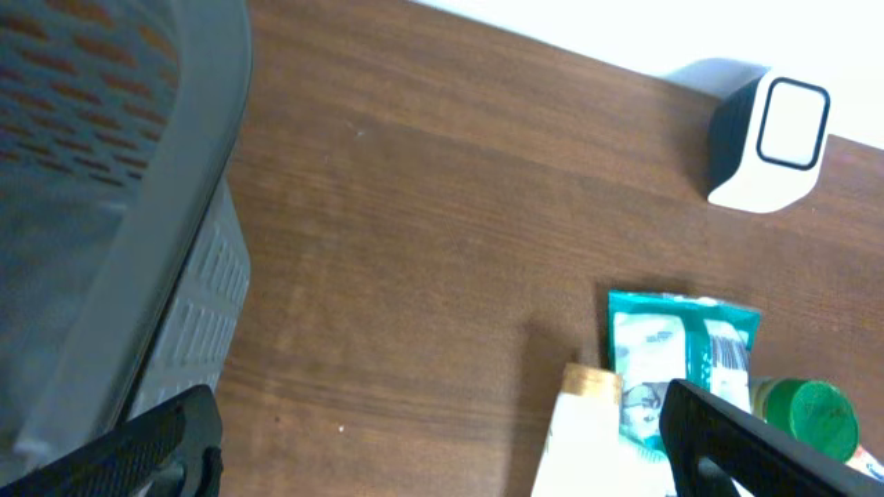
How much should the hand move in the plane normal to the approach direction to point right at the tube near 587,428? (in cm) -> right: 12 centimetres, down: 22 centimetres
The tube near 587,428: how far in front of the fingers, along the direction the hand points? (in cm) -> 19 centimetres
